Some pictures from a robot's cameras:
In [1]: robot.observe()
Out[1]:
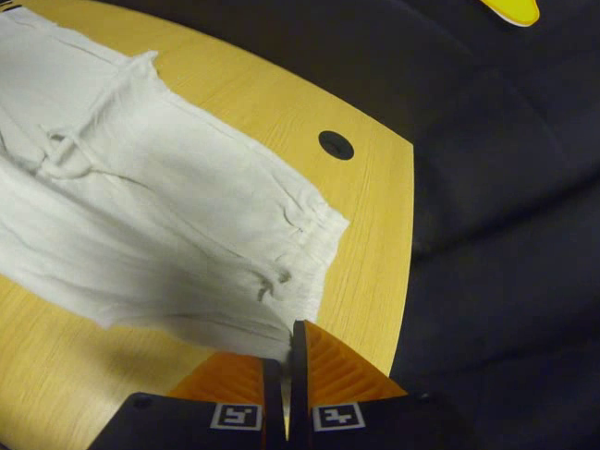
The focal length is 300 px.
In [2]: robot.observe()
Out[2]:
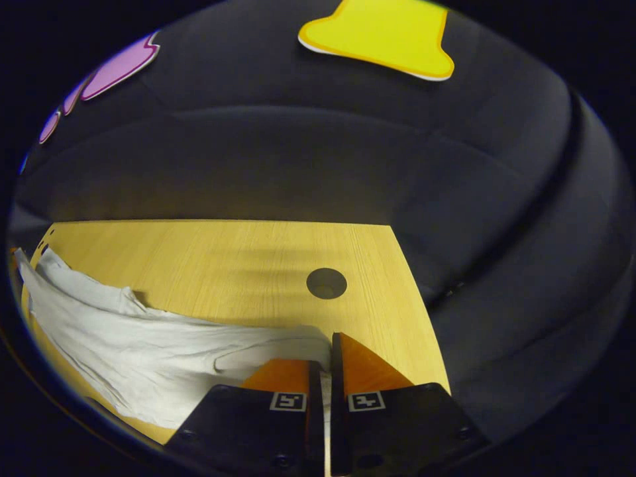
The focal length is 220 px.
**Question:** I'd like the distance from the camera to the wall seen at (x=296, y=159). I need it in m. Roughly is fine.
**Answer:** 0.26 m

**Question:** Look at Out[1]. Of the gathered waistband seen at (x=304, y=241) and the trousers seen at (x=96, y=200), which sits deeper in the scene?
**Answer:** The gathered waistband

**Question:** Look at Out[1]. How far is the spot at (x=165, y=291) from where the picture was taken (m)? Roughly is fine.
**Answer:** 0.17 m

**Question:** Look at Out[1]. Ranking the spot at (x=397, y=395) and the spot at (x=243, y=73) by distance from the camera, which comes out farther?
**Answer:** The spot at (x=243, y=73)

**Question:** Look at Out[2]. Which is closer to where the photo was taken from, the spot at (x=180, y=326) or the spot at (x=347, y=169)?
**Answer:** The spot at (x=180, y=326)

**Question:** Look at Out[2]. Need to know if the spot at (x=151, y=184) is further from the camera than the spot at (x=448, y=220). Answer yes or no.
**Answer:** No

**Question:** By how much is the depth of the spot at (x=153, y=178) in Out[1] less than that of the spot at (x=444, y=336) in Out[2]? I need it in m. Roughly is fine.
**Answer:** 0.16 m

